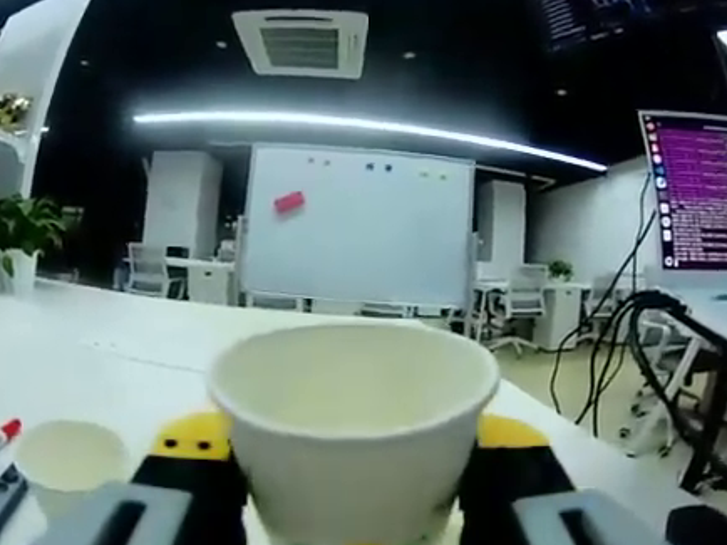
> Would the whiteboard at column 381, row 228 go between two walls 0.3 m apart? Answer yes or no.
no
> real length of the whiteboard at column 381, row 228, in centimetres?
89.2 cm
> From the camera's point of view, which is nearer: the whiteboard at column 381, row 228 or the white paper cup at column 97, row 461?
the white paper cup
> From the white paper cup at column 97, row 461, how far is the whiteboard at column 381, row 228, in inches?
49.6 in
